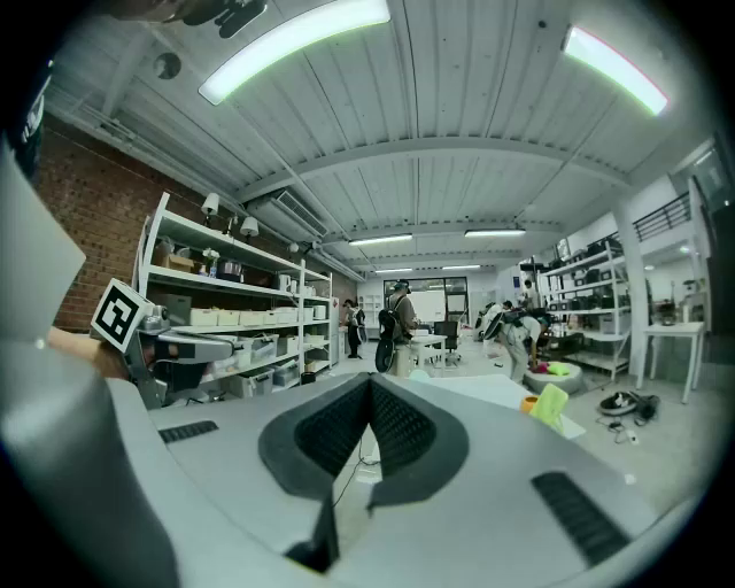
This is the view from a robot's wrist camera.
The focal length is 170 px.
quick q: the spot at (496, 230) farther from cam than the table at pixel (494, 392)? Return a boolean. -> True
